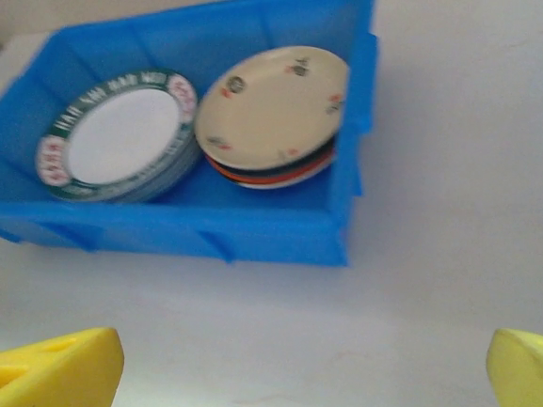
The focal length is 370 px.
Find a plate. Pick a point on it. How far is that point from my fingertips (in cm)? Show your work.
Where the fingertips would meet: pixel (304, 348), depth ≈ 9.4 cm
Plate: pixel (124, 131), depth ≈ 39.7 cm
Forward = object depth - fingertip depth = 39.7 - 9.4 = 30.3 cm
Right of the fingertips ≈ -19.0 cm
Down from the fingertips ≈ -12.6 cm
Straight-line distance = √(forward² + right² + down²) = √(30.3² + (-19.0)² + (-12.6)²) = 37.9 cm
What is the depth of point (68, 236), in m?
0.315
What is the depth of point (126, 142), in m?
0.388
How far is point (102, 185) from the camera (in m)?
0.357
